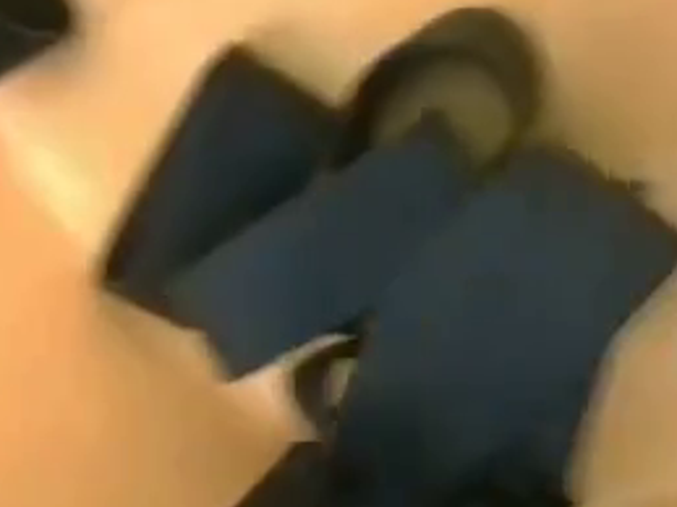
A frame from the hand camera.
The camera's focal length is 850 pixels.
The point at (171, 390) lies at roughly 0.171 m from the camera.
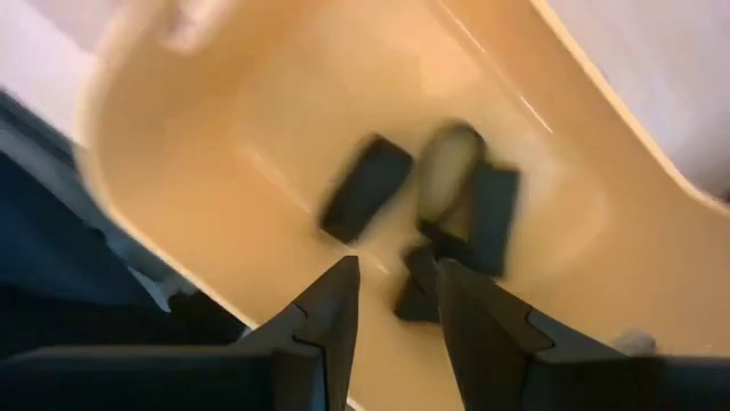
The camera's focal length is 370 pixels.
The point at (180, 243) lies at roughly 0.126 m from the camera.
